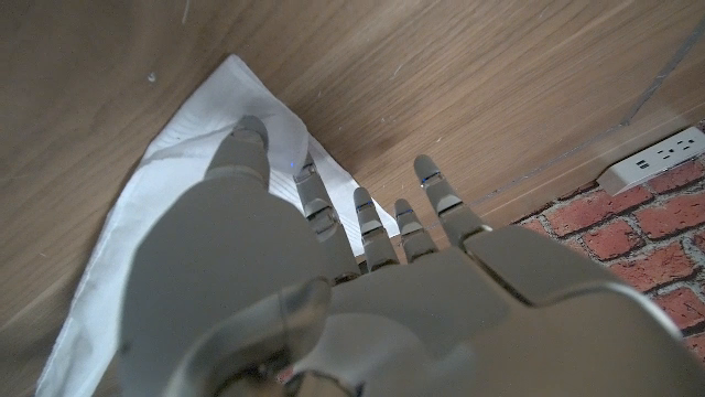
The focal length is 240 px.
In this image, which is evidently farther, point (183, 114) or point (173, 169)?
point (173, 169)

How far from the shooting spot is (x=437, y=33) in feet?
0.47

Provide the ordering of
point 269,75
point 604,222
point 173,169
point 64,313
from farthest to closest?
point 604,222 → point 64,313 → point 173,169 → point 269,75

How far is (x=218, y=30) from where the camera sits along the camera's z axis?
11.0 centimetres

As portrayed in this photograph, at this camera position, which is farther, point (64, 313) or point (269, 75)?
point (64, 313)

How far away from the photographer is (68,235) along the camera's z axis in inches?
6.86

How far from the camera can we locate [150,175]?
0.15 m

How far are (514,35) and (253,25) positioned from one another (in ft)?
0.54

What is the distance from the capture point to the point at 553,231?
0.57m

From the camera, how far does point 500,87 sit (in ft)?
0.66

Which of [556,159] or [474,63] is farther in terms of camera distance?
[556,159]

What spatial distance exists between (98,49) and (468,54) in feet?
0.64

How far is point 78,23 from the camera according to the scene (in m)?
0.09

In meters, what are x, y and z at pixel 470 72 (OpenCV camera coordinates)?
(0.089, -0.087, 0.175)

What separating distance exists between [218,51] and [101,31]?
0.04m

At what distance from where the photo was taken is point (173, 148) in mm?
143

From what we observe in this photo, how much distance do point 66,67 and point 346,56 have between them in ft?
0.41

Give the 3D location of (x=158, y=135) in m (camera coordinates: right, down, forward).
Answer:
(-0.106, -0.036, 0.138)

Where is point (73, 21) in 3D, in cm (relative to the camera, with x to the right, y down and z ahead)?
(-10.3, -6.3, 9.3)

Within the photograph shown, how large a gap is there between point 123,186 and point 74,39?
0.09 metres

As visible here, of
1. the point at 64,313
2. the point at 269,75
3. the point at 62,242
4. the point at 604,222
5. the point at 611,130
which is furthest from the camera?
the point at 604,222

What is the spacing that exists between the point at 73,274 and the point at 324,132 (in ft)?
0.80

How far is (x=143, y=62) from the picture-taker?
0.11 metres
